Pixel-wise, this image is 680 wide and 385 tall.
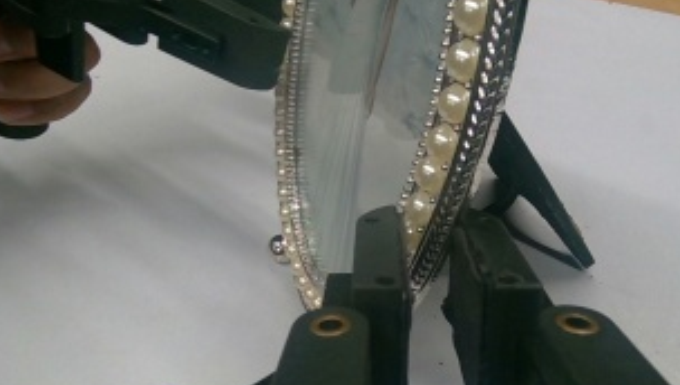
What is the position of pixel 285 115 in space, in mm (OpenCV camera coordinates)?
(-21, -30, 192)

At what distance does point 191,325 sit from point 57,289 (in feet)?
0.221

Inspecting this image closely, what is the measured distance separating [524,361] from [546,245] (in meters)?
0.138

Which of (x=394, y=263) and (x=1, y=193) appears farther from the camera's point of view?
(x=1, y=193)

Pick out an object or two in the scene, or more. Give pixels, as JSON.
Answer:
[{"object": "black easel leg", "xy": [531, 193]}]

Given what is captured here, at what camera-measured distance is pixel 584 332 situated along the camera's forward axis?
2.52 inches

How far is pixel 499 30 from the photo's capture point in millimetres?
83

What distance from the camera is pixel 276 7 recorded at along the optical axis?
0.660 feet

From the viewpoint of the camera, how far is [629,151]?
23.3 centimetres

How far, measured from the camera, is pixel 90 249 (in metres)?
0.231

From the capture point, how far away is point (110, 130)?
0.303 m

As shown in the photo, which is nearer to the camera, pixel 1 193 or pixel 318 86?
pixel 318 86

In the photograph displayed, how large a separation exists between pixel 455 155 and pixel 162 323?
5.98 inches

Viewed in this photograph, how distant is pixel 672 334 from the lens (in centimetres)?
16.1

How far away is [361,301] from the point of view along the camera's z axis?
7.4cm

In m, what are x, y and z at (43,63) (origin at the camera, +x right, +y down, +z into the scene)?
(-0.105, -0.046, 0.185)

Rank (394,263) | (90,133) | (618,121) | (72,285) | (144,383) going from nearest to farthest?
(394,263)
(144,383)
(72,285)
(618,121)
(90,133)

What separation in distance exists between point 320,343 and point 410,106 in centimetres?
7.7
